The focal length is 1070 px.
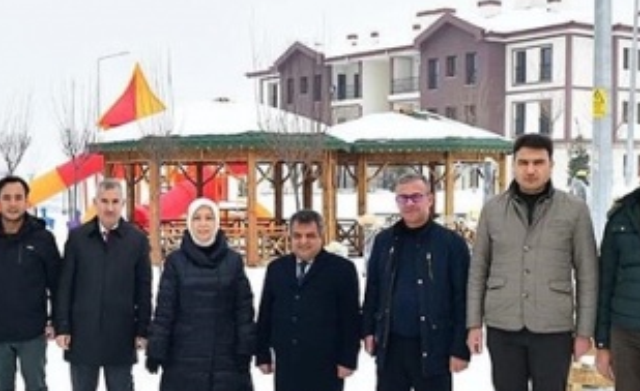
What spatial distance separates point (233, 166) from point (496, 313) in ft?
62.2

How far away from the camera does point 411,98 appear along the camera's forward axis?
56.1 m

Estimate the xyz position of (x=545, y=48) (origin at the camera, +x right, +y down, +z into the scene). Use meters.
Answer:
(10.18, -6.66, 50.63)

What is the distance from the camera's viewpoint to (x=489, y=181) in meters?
35.8

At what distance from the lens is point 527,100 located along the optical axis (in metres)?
51.3

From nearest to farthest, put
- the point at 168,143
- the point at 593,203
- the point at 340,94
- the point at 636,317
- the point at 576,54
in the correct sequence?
1. the point at 636,317
2. the point at 593,203
3. the point at 168,143
4. the point at 576,54
5. the point at 340,94

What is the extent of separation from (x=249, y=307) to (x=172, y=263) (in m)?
0.54

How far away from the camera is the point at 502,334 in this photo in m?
5.80

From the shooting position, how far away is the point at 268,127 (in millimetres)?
20797

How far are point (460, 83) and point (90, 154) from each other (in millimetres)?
31381

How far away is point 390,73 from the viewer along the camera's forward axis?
188 ft

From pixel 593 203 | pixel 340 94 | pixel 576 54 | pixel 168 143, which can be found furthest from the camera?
pixel 340 94

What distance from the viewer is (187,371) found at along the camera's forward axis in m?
6.41

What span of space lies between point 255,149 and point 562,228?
14990mm

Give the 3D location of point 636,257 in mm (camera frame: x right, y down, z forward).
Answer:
(1543, 309, 5463)

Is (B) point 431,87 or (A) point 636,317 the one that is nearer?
(A) point 636,317

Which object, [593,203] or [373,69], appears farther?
[373,69]

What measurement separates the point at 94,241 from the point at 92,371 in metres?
0.85

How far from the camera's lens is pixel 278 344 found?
647 cm

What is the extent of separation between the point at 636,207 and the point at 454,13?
159 ft

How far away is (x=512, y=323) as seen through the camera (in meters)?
5.73

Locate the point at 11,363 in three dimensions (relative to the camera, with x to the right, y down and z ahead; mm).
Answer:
(-2045, 1113, 6912)

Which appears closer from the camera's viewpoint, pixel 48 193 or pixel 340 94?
pixel 48 193
